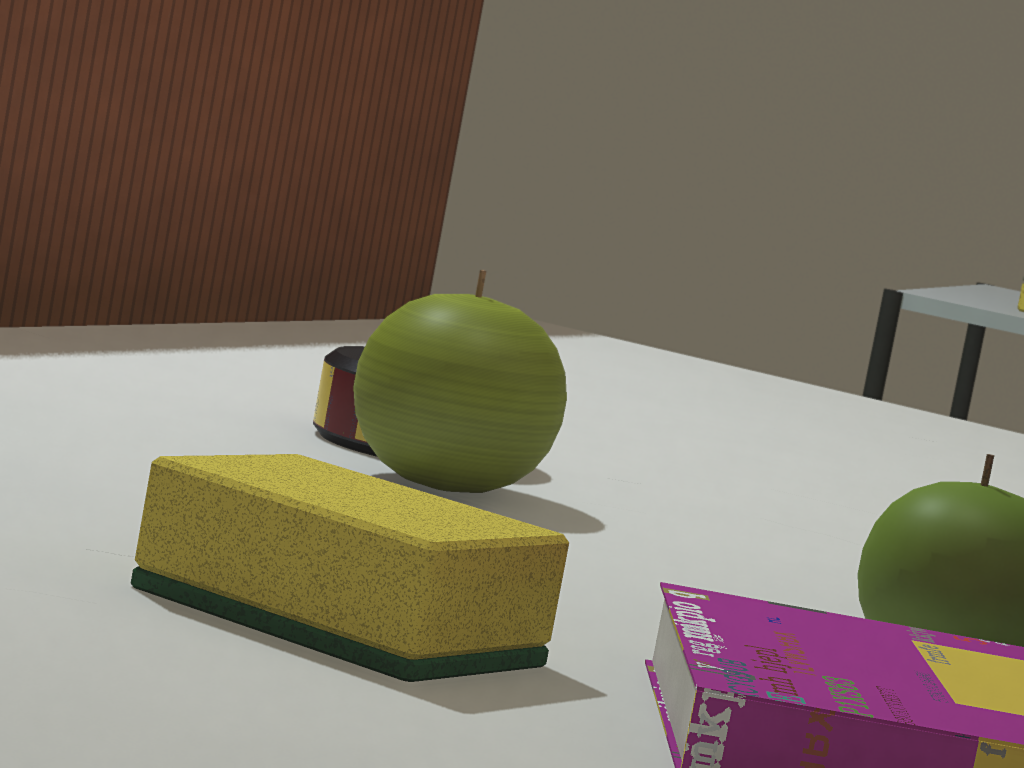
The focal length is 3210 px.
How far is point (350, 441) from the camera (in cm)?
126.6
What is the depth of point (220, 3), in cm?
167.4
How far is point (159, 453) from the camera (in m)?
1.175
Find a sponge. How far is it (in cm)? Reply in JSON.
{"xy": [350, 564], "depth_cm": 88.2}
